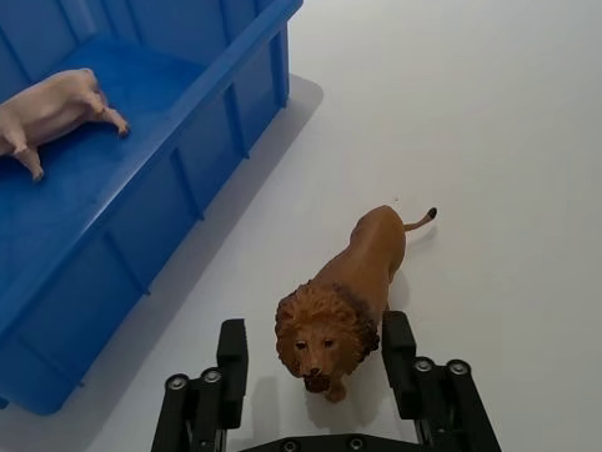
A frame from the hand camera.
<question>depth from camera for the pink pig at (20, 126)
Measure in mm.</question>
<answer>259 mm</answer>
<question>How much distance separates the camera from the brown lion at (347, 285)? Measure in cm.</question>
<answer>17.0 cm</answer>
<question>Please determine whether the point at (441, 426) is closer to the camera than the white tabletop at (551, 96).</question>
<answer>Yes</answer>
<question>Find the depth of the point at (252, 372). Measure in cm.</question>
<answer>20.8 cm</answer>
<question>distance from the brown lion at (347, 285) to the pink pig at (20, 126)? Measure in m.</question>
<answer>0.202 m</answer>
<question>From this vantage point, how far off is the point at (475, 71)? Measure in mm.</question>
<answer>320 mm</answer>
